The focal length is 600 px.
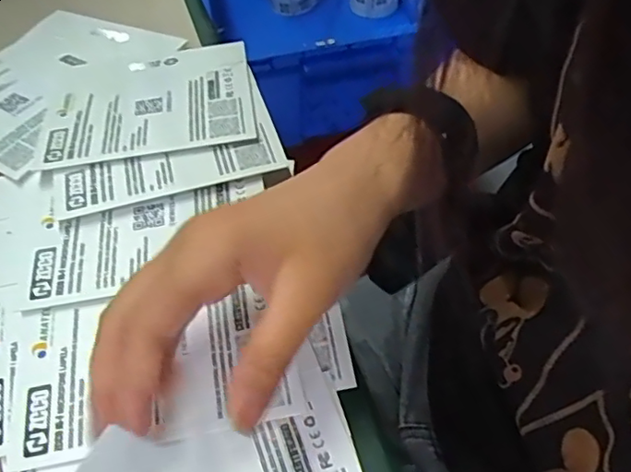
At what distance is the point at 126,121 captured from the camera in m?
0.338

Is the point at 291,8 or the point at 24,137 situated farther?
the point at 291,8

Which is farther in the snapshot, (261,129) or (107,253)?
(261,129)

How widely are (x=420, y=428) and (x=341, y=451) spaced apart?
17.5 centimetres

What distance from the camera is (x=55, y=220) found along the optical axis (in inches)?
11.79

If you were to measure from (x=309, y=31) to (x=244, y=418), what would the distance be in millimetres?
879

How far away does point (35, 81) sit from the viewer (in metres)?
0.390

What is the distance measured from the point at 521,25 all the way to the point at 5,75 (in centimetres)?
33.4

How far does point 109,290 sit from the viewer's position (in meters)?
0.275

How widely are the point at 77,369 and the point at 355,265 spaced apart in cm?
13.2

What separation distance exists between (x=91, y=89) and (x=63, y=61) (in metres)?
0.051

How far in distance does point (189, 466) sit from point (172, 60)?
0.855 ft

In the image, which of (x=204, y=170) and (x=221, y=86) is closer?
(x=204, y=170)

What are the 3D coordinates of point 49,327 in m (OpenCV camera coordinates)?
(-0.120, 0.041, 0.269)

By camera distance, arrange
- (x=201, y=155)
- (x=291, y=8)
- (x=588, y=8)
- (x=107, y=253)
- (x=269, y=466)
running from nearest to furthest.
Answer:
1. (x=269, y=466)
2. (x=107, y=253)
3. (x=201, y=155)
4. (x=588, y=8)
5. (x=291, y=8)

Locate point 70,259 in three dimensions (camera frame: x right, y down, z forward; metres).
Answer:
(-0.118, 0.011, 0.288)

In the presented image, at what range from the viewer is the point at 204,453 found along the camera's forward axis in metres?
0.236

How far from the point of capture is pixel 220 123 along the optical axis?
0.328 m

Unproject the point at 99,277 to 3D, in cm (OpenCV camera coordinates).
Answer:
(-10.1, 1.9, 28.0)

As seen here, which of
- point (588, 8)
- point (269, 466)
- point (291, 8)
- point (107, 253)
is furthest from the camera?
point (291, 8)

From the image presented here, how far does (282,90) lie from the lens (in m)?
0.668

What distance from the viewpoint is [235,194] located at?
0.308 m

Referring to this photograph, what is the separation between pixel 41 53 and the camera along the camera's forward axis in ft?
1.372
